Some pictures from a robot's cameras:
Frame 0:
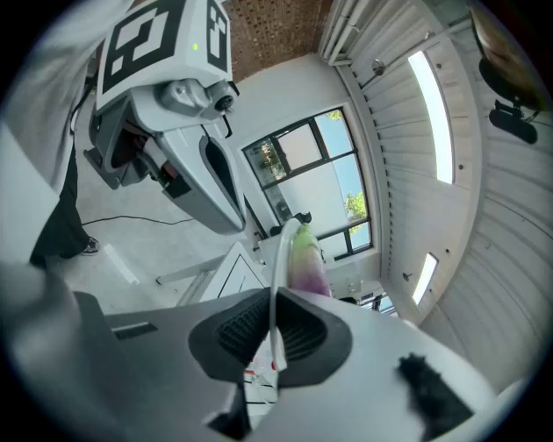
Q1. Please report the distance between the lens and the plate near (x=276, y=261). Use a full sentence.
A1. From where the picture was taken, the plate near (x=276, y=261) is about 121mm away.

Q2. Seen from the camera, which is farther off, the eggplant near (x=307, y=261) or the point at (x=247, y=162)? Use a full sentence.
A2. Of the two, the eggplant near (x=307, y=261) and the point at (x=247, y=162), the farther is the point at (x=247, y=162).

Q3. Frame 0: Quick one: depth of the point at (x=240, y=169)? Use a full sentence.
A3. Relative to the camera, the point at (x=240, y=169) sits at a depth of 2467mm.

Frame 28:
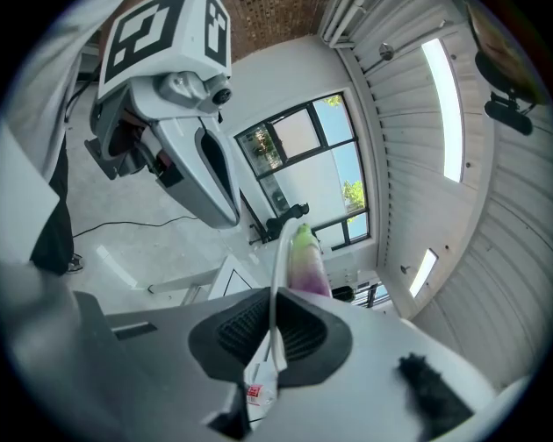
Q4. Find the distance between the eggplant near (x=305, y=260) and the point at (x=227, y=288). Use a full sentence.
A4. The direct distance between the eggplant near (x=305, y=260) and the point at (x=227, y=288) works out to 372mm.

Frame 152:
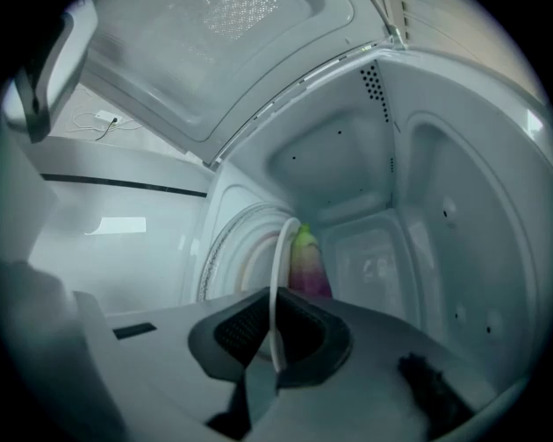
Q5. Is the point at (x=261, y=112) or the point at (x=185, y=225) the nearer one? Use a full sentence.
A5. Depth-wise, of the point at (x=261, y=112) and the point at (x=185, y=225), the nearer is the point at (x=261, y=112).

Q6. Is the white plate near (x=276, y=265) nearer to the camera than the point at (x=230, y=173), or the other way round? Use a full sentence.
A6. Of the point at (x=230, y=173) and the white plate near (x=276, y=265), the shallower in depth is the white plate near (x=276, y=265).

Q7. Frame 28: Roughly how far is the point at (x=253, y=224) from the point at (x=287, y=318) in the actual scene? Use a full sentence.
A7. The 3D distance between the point at (x=253, y=224) and the point at (x=287, y=318) comes to 2729mm.

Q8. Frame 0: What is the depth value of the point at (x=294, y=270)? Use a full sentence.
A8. The point at (x=294, y=270) sits 128mm from the camera.

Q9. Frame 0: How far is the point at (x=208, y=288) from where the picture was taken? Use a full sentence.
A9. The point at (x=208, y=288) is at a depth of 337mm.

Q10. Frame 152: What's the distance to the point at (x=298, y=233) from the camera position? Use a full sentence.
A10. Judging by eye, the point at (x=298, y=233) is 149mm from the camera.

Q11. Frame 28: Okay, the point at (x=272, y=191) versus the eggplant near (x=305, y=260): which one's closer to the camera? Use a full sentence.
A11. In the depth comparison of the point at (x=272, y=191) and the eggplant near (x=305, y=260), the closer one is the eggplant near (x=305, y=260).

